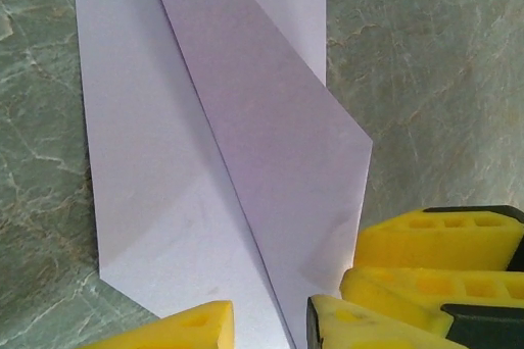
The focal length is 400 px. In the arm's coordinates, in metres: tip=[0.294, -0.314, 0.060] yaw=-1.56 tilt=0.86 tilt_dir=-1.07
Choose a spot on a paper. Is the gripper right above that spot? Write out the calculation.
Paper: pixel (179, 249)
Spot straight below the gripper: (167, 271)
Offset right in the image ≈ 0.005 m
Offset up in the image ≈ 0.006 m
Image right, in the arm's axes = (cos(yaw), sin(yaw)) = (cos(-1.56), sin(-1.56)) = (0.011, -1.000)
Image up, in the arm's axes = (-sin(yaw), cos(yaw)) = (1.000, 0.011)
Move = offset right * image right + offset up * image up = 0.005 * (0.011, -1.000) + 0.006 * (1.000, 0.011) = (0.006, -0.005) m
Goal = tip + move = (0.294, -0.314) + (0.006, -0.005) = (0.300, -0.319) m
Distance to move = sqrt(0.006^2 + (-0.005)^2) = 0.008 m
Lined up (within 0.02 m)? 0.008 < 0.02, so yes
